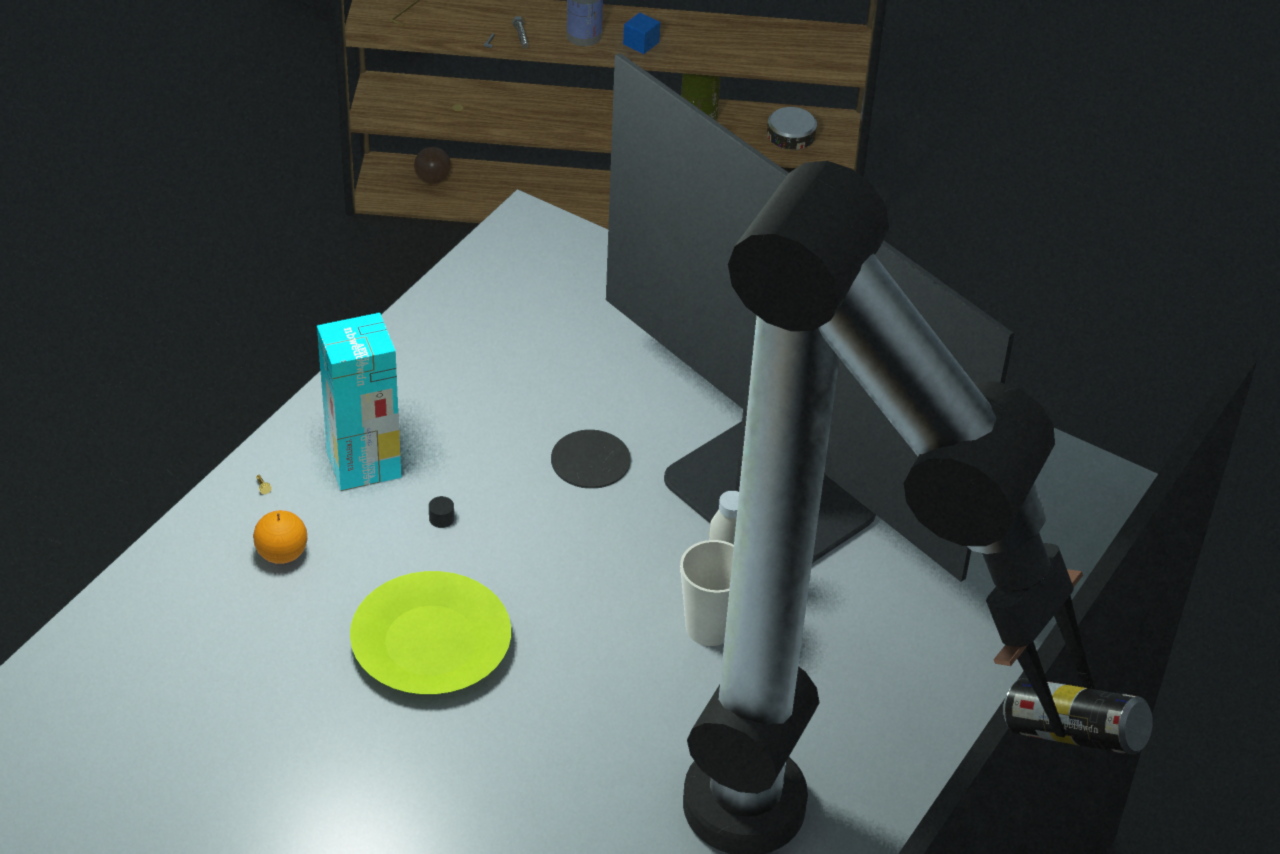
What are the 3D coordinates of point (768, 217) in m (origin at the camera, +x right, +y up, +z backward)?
(0.105, 0.172, -2.008)

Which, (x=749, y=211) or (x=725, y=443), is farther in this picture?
(x=725, y=443)

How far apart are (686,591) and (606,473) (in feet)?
0.920

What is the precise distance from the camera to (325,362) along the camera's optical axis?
2801 mm

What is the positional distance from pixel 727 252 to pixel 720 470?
31.5 cm

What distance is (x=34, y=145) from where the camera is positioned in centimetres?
446.7

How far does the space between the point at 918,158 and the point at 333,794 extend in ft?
7.535

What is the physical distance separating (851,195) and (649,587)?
890 mm

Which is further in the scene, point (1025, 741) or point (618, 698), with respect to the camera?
point (618, 698)

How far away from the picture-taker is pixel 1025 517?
6.973ft

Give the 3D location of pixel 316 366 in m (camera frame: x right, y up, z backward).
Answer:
(-0.540, 0.101, -4.083)

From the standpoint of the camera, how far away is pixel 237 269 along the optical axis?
424.8 centimetres

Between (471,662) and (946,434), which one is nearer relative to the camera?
(946,434)

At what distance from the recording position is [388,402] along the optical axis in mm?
2831

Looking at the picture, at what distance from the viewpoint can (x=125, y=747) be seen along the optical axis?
103.44 inches

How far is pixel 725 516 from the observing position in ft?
8.962

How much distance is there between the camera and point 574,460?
2951 mm
